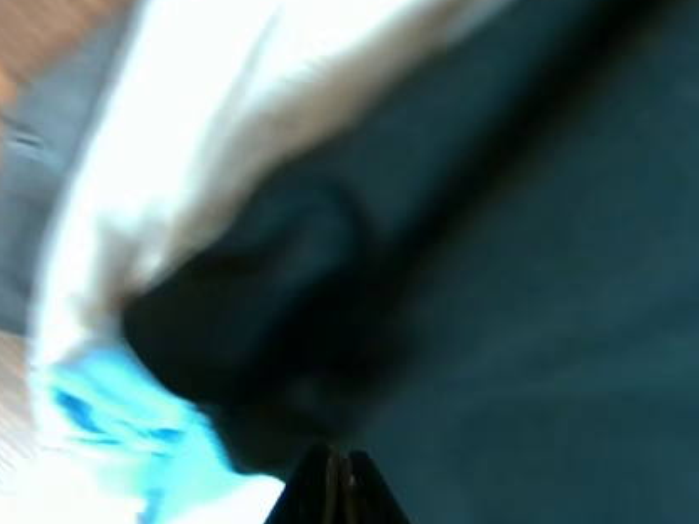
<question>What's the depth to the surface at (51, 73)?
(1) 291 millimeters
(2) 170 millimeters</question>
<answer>2</answer>
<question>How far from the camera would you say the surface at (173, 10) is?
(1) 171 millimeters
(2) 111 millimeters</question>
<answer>1</answer>
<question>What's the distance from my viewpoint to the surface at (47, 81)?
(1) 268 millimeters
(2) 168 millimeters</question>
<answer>2</answer>
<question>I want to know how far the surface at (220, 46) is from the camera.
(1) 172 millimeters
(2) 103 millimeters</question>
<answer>1</answer>
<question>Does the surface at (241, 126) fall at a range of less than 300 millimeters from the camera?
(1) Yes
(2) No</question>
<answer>1</answer>
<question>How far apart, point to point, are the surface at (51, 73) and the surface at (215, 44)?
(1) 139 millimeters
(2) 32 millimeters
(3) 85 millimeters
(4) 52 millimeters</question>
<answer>4</answer>
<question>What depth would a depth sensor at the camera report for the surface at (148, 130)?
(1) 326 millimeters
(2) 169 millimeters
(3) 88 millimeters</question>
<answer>2</answer>
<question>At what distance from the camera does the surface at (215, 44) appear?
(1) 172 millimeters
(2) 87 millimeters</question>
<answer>1</answer>
